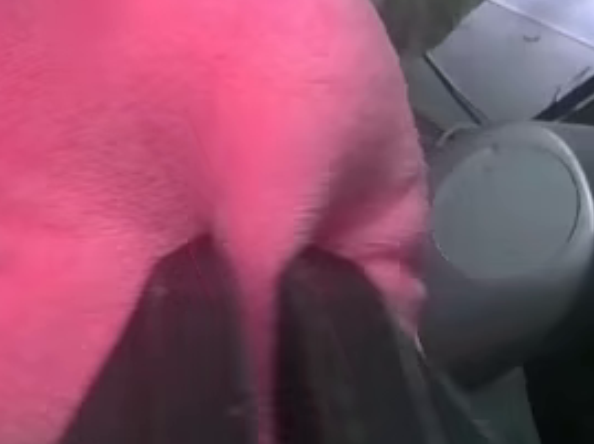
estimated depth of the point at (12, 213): 10.3cm.
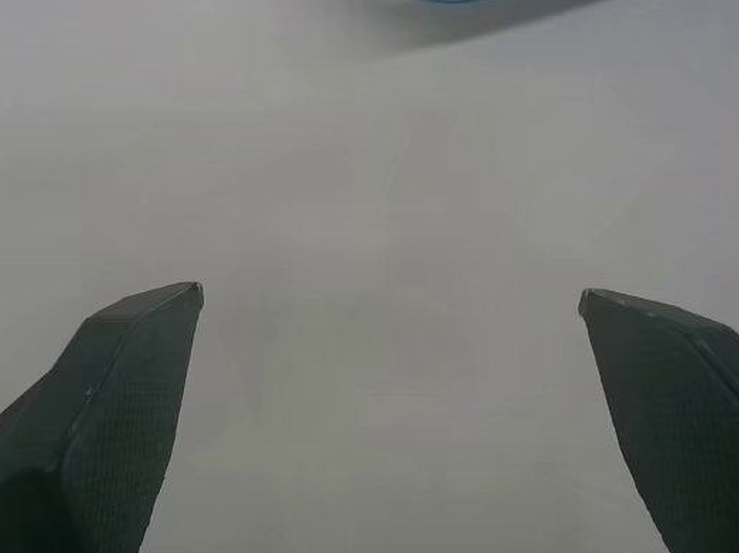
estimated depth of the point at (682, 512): 7.2cm.
